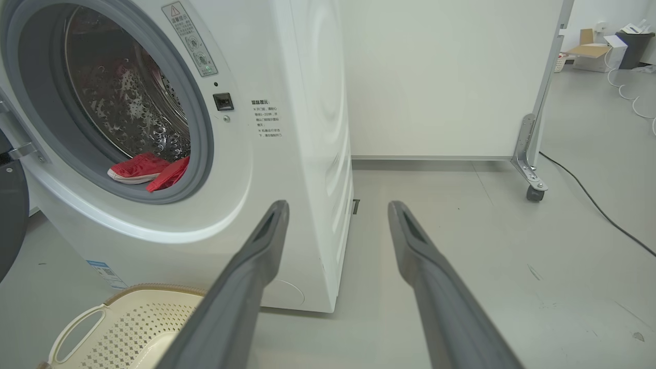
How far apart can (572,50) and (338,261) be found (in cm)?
287.8

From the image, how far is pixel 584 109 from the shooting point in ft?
4.373

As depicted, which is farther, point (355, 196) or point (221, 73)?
point (355, 196)

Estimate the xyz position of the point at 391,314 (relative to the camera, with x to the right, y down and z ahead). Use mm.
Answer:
(131, 270, 530)

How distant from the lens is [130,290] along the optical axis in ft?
1.533

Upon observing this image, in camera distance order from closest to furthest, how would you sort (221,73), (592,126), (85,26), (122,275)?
1. (221,73)
2. (85,26)
3. (122,275)
4. (592,126)

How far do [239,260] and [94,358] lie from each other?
1.915 ft

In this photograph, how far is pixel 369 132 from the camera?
2.963ft

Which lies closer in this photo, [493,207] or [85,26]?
[85,26]

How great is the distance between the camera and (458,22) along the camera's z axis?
66.6 cm

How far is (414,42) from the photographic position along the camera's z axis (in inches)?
28.07

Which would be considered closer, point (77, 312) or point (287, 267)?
point (287, 267)

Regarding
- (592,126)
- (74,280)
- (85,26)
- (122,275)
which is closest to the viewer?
(85,26)

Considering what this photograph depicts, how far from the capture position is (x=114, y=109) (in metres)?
0.502

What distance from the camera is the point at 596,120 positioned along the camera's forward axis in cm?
121.0

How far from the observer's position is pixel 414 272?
0.079 metres

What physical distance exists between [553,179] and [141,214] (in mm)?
1185

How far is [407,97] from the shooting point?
808 millimetres

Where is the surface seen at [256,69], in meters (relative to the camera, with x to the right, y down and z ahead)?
(-0.074, -0.119, 0.262)

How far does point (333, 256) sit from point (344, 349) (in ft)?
0.564

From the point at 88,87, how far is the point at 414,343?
77.0cm

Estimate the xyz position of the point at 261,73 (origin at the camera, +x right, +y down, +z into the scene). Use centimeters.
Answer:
(-6.9, -11.5, 26.4)

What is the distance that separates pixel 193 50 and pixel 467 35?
0.713 meters
